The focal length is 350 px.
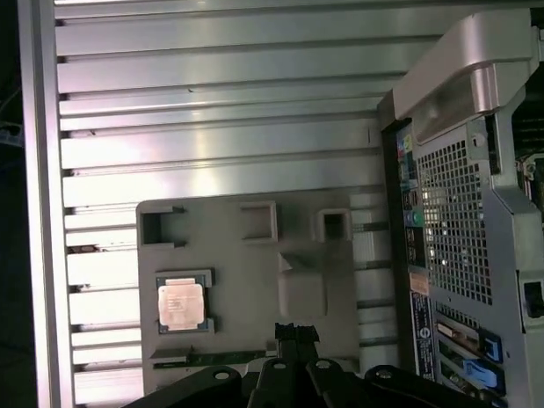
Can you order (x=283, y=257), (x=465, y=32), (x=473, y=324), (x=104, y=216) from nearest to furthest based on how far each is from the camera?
(x=465, y=32) < (x=473, y=324) < (x=283, y=257) < (x=104, y=216)

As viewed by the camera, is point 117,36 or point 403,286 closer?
point 403,286

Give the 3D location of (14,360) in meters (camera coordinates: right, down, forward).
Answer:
(-0.844, 0.515, 1.129)

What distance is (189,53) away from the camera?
14.43 inches

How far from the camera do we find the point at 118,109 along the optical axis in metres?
0.36

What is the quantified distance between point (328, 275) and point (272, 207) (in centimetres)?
9.7

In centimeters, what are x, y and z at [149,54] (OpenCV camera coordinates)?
(-12.9, -15.8, 36.6)

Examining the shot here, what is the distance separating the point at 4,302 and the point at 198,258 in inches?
45.43

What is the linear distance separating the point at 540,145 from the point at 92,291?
1.576ft

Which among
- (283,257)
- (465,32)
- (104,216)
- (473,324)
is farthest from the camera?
(104,216)

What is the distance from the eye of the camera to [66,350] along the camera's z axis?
0.35 metres

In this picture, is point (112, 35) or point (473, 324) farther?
point (112, 35)

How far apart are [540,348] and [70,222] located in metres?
0.40

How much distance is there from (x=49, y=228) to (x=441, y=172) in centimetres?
37.5

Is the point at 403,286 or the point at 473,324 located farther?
the point at 403,286

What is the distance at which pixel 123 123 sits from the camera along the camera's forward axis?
361mm

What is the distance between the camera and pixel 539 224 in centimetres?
19.3

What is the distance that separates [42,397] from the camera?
34.4 cm

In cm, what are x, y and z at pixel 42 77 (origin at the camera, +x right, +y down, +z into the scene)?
(-24.0, -13.2, 36.3)

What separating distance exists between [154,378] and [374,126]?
0.34 m

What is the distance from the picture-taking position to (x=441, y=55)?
0.23 metres

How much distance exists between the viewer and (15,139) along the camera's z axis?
114.5cm

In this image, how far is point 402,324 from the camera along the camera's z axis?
344 millimetres
